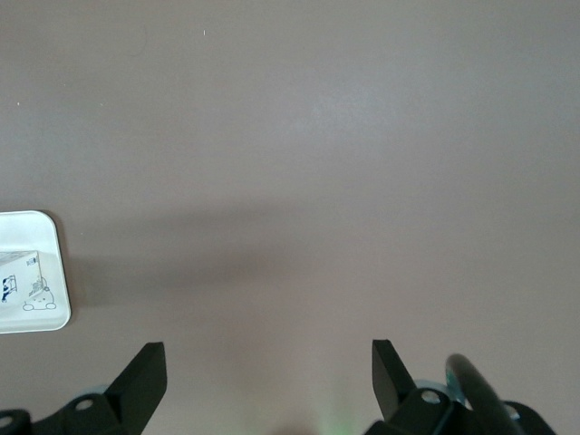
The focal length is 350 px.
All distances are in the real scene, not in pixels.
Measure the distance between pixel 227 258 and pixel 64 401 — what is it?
0.43 metres

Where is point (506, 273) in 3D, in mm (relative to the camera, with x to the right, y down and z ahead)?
(386, 98, 628)

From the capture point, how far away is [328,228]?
61.0 cm

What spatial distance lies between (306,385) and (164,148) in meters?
0.51

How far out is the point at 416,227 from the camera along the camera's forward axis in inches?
24.05

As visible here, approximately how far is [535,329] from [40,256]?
0.91m

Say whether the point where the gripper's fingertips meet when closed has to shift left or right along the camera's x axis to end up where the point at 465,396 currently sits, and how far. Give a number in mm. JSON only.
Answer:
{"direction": "right", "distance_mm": 65}

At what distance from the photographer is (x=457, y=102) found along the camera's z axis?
1.878ft

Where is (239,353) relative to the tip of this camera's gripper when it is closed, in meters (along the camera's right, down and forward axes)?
(-0.087, 0.192, 0.489)

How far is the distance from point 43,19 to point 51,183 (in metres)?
0.26

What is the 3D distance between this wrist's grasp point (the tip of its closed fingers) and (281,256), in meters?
0.46

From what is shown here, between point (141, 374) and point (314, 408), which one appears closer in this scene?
point (141, 374)

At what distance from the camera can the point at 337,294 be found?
24.92 inches

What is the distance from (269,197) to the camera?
0.60 m

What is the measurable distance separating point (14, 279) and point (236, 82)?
47.6 cm

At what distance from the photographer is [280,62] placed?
0.56 m

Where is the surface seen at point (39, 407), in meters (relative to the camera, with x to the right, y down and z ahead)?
(-0.488, 0.364, 0.672)

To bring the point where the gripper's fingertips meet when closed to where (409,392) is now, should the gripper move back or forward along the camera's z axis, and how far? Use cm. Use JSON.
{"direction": "back", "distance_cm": 4.9}

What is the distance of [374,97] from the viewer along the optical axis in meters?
0.57

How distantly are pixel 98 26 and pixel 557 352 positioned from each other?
3.245ft

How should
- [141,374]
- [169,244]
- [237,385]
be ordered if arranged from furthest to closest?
[237,385], [169,244], [141,374]

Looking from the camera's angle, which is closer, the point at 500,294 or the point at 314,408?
the point at 500,294

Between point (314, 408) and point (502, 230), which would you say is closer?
point (502, 230)

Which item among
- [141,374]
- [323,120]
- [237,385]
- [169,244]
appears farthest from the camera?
[237,385]

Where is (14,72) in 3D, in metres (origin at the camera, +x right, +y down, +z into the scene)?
(-0.447, -0.235, 0.559)

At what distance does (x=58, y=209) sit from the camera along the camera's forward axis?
60.0cm

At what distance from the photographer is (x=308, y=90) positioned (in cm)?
56.8
